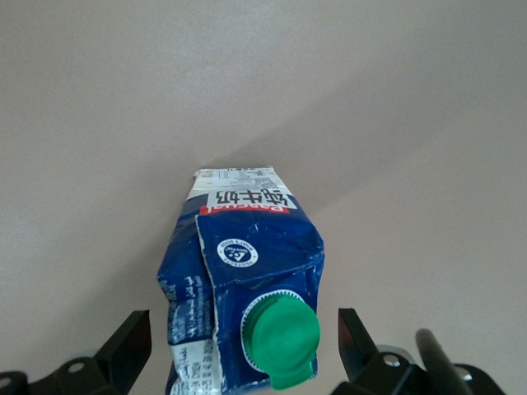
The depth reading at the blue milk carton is 5.1 inches.
